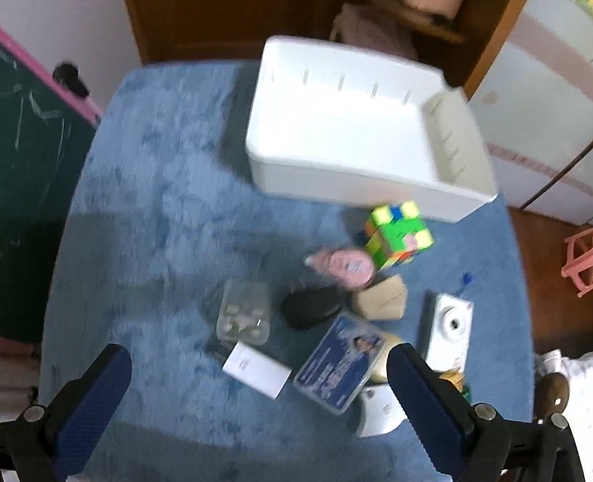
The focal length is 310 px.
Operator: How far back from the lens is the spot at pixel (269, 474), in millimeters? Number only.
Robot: 248
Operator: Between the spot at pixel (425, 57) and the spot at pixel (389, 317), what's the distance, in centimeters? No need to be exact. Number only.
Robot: 99
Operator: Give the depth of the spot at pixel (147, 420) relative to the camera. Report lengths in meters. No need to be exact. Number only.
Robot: 0.25
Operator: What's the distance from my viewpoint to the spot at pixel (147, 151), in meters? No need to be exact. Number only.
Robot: 0.38
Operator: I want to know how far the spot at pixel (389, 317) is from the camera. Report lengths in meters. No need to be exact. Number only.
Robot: 0.31
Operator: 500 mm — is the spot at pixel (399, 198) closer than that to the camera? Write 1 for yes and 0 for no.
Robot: 1
